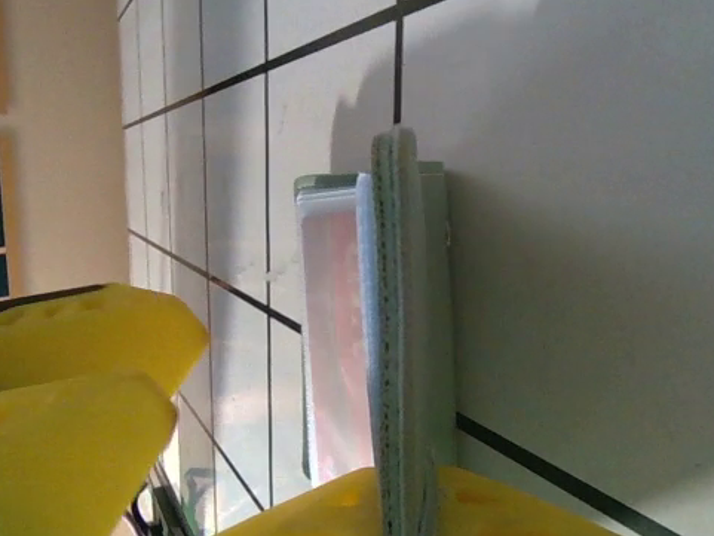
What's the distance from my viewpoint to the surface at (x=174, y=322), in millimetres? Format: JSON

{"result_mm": 156}

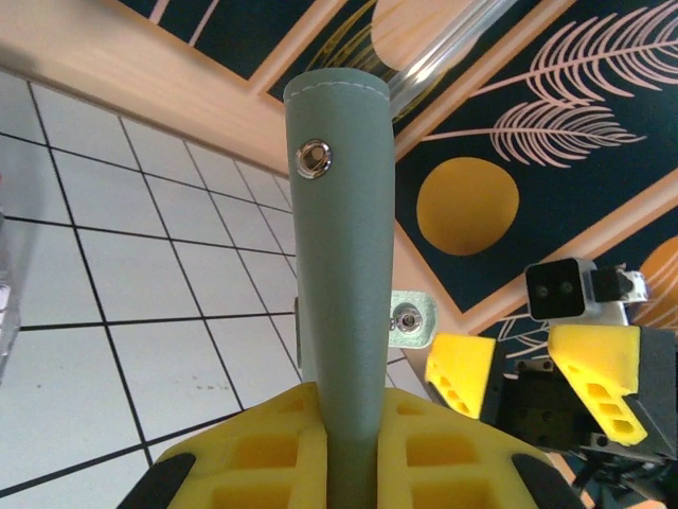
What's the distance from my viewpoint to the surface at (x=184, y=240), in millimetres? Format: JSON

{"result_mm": 470}

